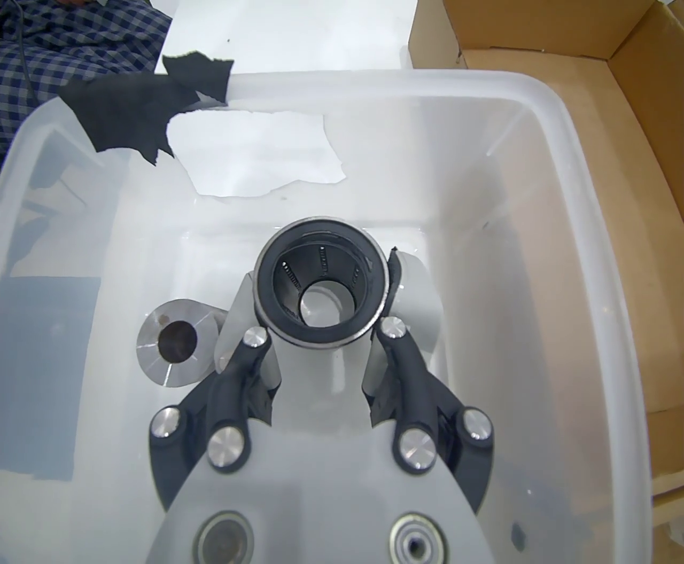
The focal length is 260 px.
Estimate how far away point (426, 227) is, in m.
0.169
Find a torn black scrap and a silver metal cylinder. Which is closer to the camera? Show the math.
Torn black scrap: pixel (134, 107), depth ≈ 8.9 cm
Silver metal cylinder: pixel (171, 342), depth ≈ 11.4 cm
Comparison: 8.9 < 11.4
Closer: torn black scrap
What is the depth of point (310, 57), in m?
0.222
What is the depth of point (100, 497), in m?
0.136
